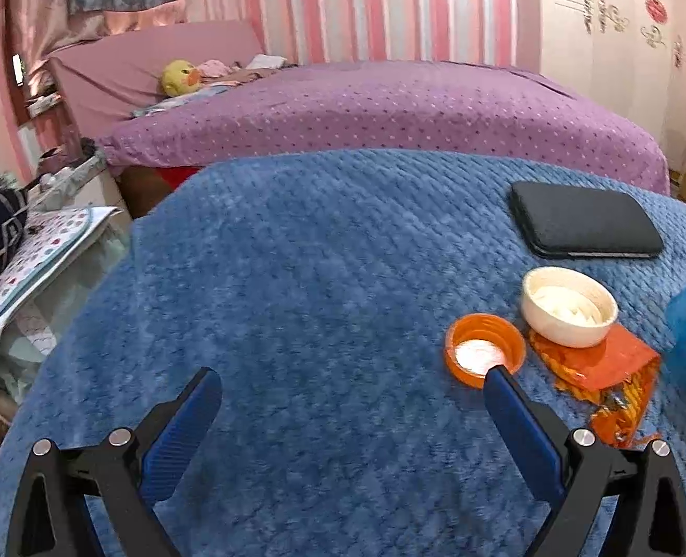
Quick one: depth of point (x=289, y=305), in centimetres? Approx. 18.4 cm.
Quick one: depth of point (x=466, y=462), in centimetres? Approx. 11.3 cm.
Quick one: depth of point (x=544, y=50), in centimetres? Approx. 136.9 cm.
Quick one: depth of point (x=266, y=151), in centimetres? Approx. 88.1 cm.
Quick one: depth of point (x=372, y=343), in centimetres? Approx. 16.3 cm.
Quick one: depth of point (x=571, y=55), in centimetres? Approx. 131.6 cm.
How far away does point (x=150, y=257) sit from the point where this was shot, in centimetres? Approx. 22.3 cm.
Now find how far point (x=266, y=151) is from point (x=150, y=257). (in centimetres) Approx. 75.2 cm.
